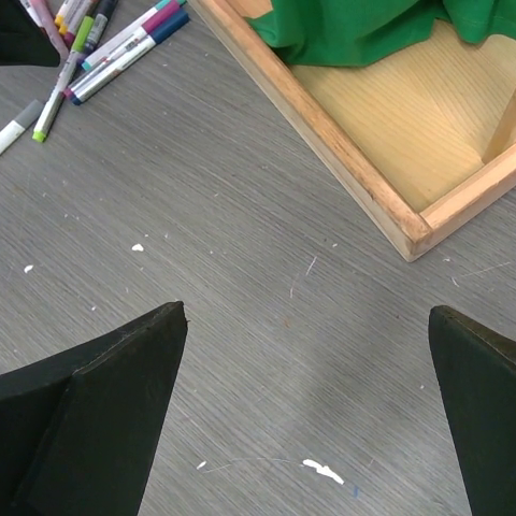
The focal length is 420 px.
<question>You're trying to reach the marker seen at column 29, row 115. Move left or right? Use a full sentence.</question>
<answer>The side of the gripper that the marker seen at column 29, row 115 is on is the left.</answer>
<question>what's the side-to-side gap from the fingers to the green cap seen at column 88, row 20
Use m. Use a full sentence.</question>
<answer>The left/right displacement of the green cap seen at column 88, row 20 relative to the tool tip is 0.223 m to the left.</answer>
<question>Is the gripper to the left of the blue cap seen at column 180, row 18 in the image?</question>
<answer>no</answer>
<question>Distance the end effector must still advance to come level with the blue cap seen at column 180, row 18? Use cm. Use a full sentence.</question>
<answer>The forward offset of the blue cap seen at column 180, row 18 from the gripper's fingertips along the gripper's pointing direction is 36.1 cm.</answer>
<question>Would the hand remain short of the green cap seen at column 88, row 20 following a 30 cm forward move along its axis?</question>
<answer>yes</answer>
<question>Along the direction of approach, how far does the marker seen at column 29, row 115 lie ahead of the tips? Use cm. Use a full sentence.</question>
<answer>The approach-axis offset between the TCP and the marker seen at column 29, row 115 is 29.5 cm.</answer>
